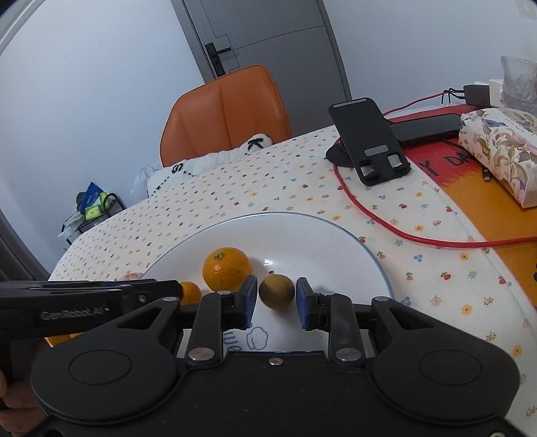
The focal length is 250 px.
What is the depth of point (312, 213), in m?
0.26
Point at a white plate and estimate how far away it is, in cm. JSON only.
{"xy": [319, 242], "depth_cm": 17.7}
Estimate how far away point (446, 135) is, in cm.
28.7
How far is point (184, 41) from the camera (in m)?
1.19
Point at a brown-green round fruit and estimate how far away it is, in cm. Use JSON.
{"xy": [277, 291], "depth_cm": 13.6}
